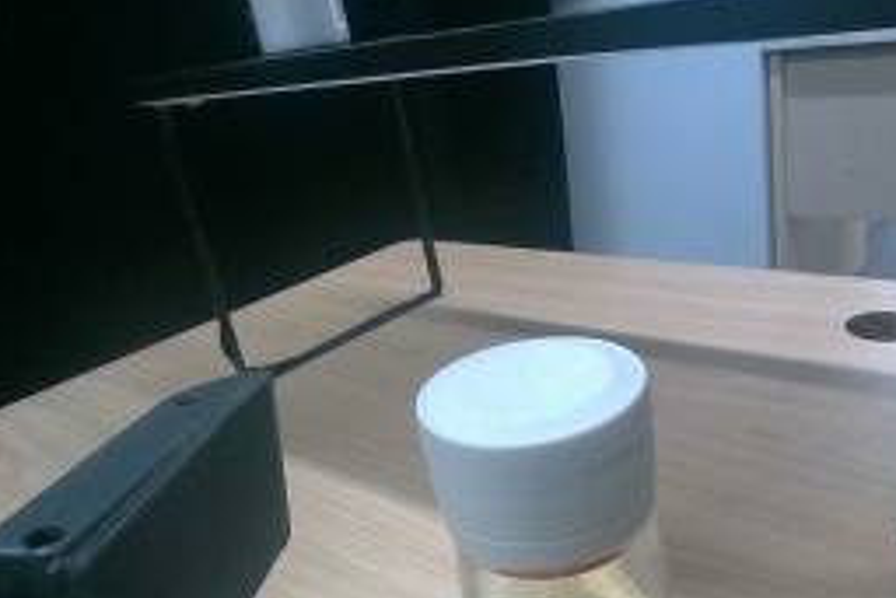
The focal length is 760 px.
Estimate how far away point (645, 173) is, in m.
2.049
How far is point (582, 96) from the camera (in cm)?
209.1
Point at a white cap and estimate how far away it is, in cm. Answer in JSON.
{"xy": [537, 410], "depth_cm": 20.5}
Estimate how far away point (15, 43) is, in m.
1.117
